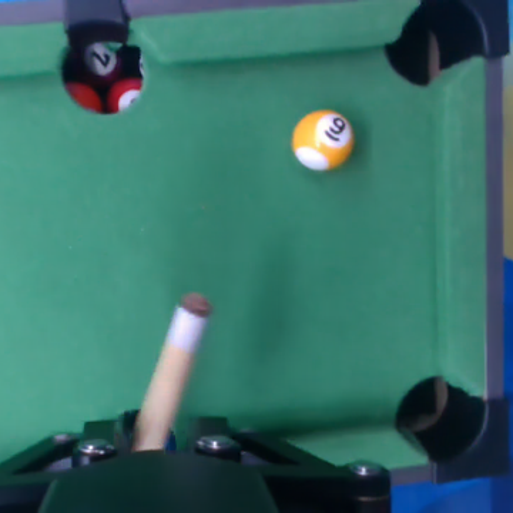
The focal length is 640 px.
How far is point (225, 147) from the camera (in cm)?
29.3
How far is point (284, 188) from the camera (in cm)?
29.9
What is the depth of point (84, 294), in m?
0.297
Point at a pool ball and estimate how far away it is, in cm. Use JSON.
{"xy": [324, 133], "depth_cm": 27.2}
